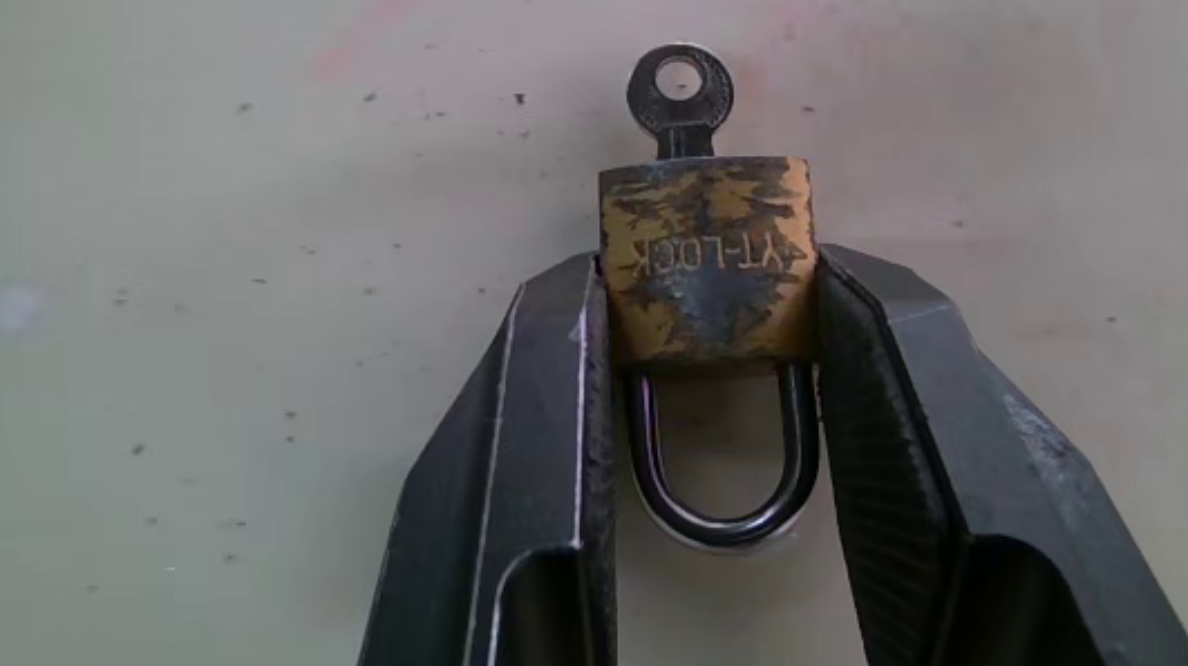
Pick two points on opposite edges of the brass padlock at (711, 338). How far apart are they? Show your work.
Physical span ≈ 5.7 cm
Edges: (699, 48), (721, 546)
Span in the image = √((721 - 699)² + (546 - 48)²) = 498 px
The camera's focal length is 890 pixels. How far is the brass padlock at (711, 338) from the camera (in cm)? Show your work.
Distance = focal length · physical span / span in the image = 890 · 5.7 / 498 = 10.2 cm
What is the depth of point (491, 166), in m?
0.12
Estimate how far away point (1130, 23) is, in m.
0.12
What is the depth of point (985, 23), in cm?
12.2
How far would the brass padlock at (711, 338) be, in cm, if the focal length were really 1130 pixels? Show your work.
Distance = focal length · physical span / span in the image = 1130 · 5.7 / 498 = 12.9 cm
